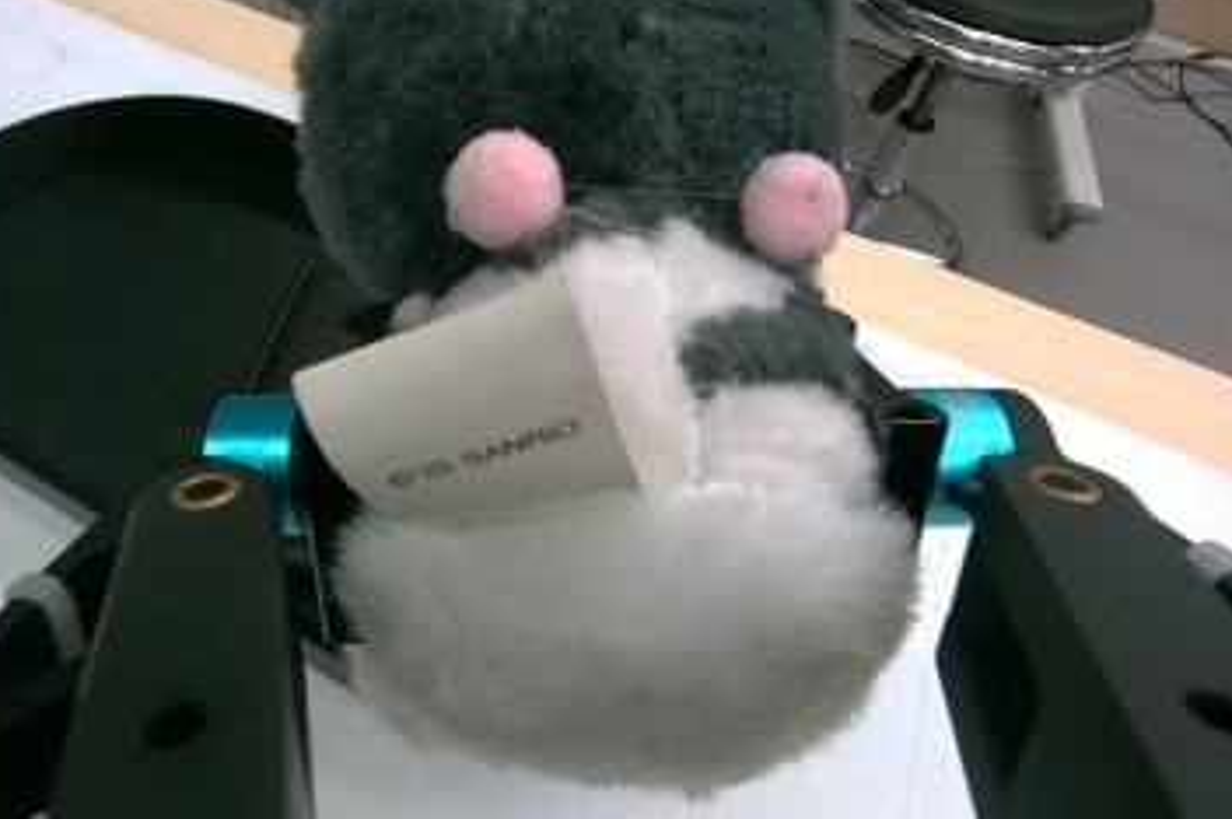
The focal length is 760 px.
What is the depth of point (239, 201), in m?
0.298
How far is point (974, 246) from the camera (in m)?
1.335
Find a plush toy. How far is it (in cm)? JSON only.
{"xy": [568, 127], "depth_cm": 8.5}
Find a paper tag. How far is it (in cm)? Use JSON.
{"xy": [460, 414], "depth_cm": 7.5}
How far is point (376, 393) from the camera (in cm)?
7.6
